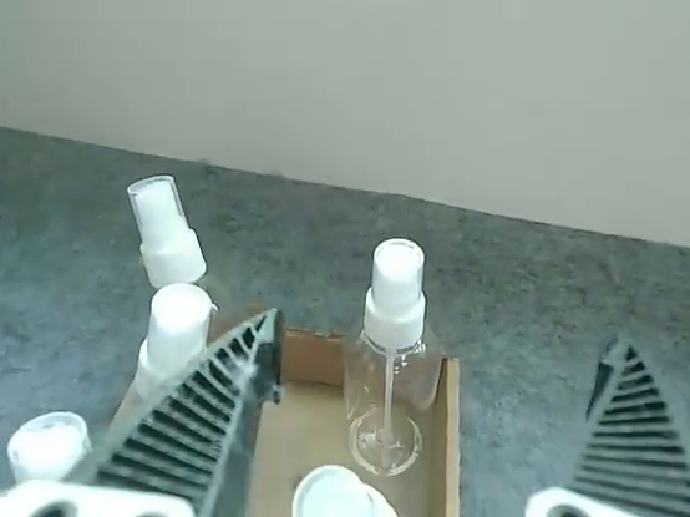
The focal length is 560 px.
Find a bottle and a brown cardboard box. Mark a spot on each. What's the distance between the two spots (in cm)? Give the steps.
Bottle: pixel (394, 358), depth ≈ 21.8 cm
Brown cardboard box: pixel (303, 436), depth ≈ 28.8 cm
Gap in the image plane ≈ 7.0 cm
Depth gap = 28.8 - 21.8 = 7.0 cm
Total distance = √(gap in the image plane² + depth gap²) = √(7.0² + 7.0²) = 9.9 cm
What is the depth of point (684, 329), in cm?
34.1
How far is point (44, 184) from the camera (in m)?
0.447
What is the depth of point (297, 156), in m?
0.441
